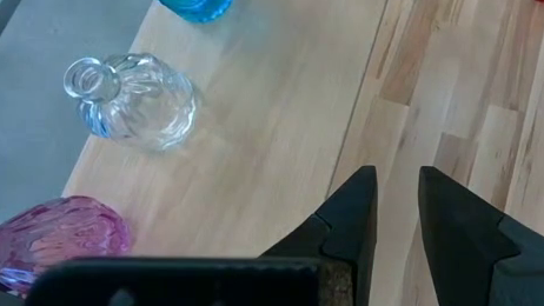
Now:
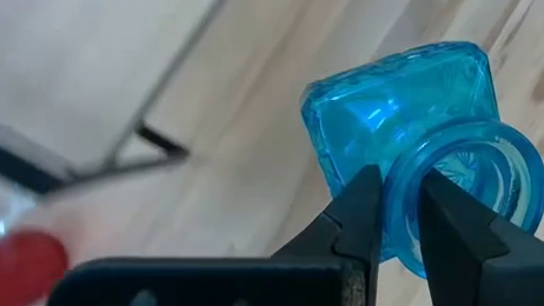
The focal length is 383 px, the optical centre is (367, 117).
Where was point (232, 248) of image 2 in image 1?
out of view
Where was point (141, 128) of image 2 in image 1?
out of view
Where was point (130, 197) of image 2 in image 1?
out of view
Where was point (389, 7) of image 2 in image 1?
[424, 156]
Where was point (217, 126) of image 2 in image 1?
hidden
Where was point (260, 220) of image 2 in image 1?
out of view
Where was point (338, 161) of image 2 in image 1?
moved
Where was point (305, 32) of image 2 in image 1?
hidden
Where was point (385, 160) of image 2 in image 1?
moved
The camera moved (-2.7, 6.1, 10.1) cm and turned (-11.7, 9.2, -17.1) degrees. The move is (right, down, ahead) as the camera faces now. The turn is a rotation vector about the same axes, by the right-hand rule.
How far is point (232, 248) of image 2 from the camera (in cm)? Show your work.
Match in image 1: out of view, so can't triangulate
Depth by eye ≈ 31.3 cm
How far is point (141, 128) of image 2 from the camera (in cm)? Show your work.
Match in image 1: out of view, so can't triangulate
Depth by eye ≈ 30.2 cm
